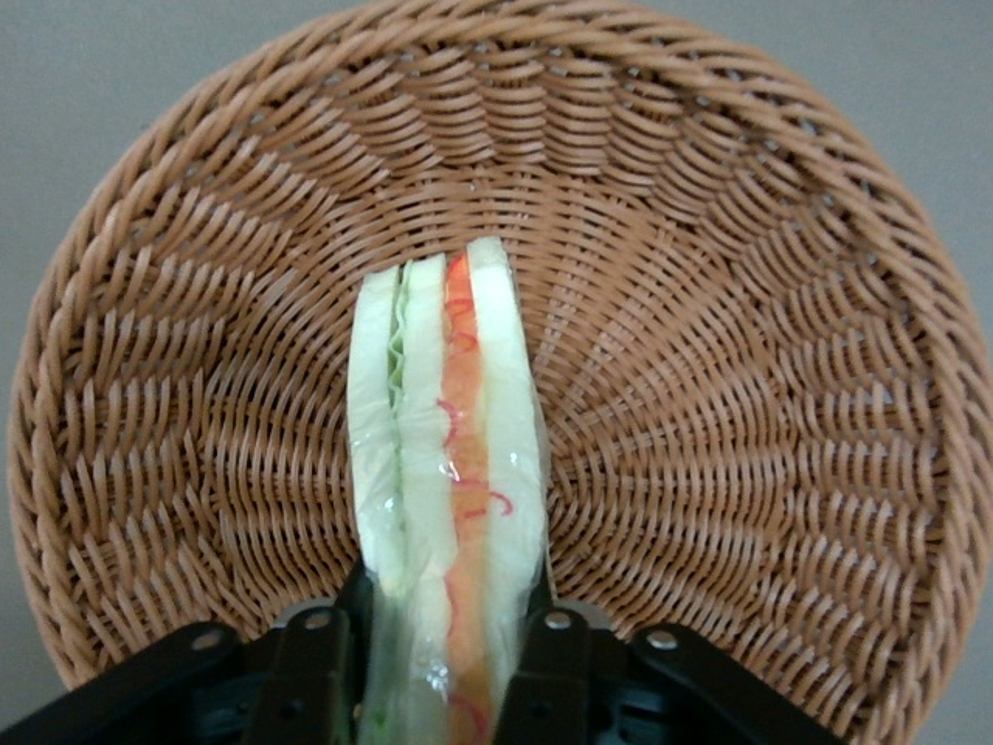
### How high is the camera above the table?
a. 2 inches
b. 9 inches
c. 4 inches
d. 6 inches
b

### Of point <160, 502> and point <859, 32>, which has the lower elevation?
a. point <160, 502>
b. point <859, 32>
b

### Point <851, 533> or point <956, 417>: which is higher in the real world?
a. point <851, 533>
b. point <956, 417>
b

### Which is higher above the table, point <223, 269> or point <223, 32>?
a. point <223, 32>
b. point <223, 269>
b

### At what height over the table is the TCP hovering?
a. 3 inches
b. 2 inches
a

